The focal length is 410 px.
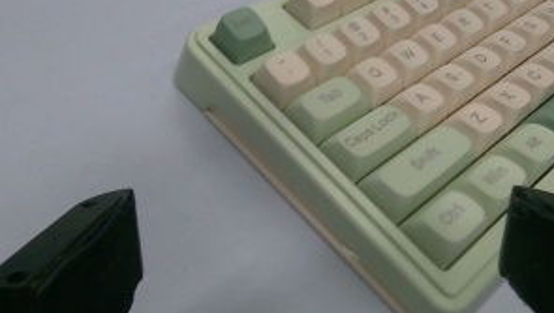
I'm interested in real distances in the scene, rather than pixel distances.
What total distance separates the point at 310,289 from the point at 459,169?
0.063m

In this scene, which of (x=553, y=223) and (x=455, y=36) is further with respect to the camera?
(x=455, y=36)

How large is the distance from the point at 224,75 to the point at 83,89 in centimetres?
7.6

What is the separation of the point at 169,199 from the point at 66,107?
70mm

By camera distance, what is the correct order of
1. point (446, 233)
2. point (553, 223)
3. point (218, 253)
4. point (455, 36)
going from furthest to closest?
point (455, 36)
point (218, 253)
point (446, 233)
point (553, 223)

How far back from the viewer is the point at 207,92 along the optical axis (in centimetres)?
16.7

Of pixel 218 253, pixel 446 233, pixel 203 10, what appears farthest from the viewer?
pixel 203 10

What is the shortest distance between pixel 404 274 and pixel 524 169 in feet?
0.184

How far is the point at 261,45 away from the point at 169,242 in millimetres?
82

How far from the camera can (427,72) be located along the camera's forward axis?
162 mm

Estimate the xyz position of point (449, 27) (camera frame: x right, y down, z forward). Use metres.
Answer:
(0.074, -0.055, 0.177)

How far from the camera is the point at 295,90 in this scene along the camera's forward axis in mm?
147

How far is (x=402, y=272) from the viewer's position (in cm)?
11.7

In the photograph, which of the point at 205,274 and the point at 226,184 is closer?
the point at 205,274

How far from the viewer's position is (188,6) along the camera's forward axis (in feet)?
0.756

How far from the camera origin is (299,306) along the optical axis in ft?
0.425

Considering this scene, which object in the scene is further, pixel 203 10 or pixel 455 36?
pixel 203 10

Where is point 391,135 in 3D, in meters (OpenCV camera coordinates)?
(0.038, -0.007, 0.137)

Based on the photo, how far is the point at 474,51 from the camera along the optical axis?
0.167 metres

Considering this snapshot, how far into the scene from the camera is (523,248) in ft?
0.268

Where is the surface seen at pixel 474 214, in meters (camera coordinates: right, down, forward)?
(0.060, 0.018, 0.122)

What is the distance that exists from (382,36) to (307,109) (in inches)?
2.07

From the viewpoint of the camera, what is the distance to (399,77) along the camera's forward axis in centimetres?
15.6
